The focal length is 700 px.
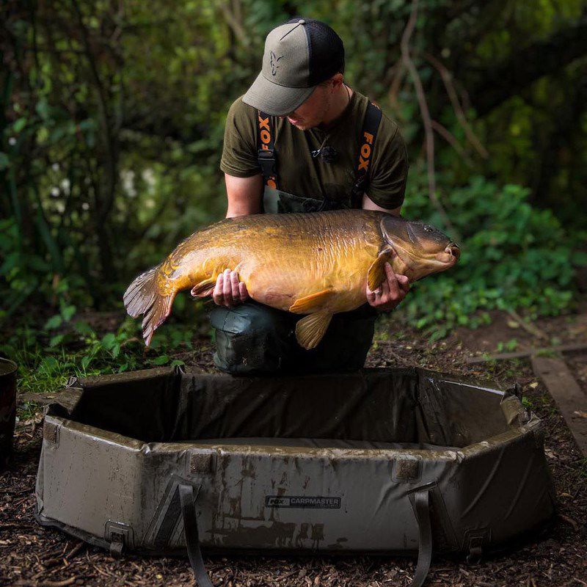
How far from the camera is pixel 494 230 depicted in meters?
5.24

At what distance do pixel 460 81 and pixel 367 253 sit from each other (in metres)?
4.28

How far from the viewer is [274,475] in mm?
2027

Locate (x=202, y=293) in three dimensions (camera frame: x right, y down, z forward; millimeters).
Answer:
(-332, -1, 2533)

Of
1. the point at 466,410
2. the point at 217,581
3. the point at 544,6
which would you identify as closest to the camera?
the point at 217,581

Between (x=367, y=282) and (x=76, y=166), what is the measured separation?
3.12 meters

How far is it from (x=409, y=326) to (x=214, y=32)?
4.04 metres

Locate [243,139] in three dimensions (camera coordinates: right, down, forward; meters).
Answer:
(-0.19, -0.60, 2.74)

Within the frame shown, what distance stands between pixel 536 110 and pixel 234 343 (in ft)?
20.3

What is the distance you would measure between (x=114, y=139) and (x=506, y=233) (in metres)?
2.96

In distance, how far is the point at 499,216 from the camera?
5.27m

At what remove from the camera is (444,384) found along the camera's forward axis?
107 inches

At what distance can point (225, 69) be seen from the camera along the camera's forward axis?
6.48 m

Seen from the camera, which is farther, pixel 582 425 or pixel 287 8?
pixel 287 8

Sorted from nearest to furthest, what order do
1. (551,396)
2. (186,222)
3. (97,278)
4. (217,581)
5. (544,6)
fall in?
(217,581) → (551,396) → (97,278) → (186,222) → (544,6)

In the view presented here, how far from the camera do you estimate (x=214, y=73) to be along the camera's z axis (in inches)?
254

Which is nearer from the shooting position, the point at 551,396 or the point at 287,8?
the point at 551,396

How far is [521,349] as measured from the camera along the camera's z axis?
405 cm

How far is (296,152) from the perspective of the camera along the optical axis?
277cm

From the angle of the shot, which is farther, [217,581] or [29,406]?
[29,406]

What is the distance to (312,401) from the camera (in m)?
2.80

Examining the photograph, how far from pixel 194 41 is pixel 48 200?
2.47m

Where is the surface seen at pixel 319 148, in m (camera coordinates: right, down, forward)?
(0.10, -0.57, 2.75)
